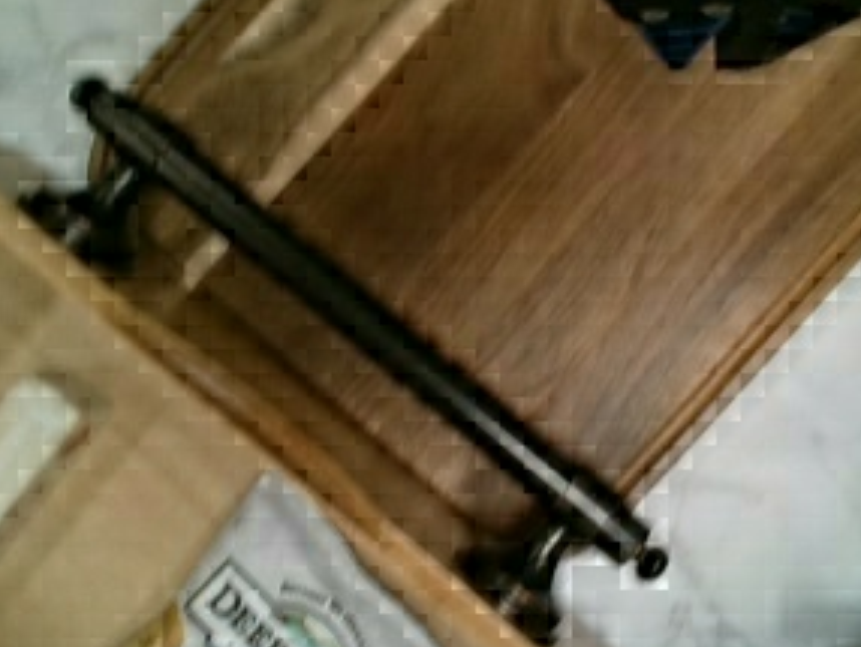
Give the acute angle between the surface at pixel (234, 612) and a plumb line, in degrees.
around 72°

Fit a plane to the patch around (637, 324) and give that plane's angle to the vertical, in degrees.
around 87°

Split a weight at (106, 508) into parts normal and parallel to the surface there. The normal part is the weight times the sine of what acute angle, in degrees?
around 89°

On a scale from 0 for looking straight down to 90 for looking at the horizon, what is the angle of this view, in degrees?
around 9°

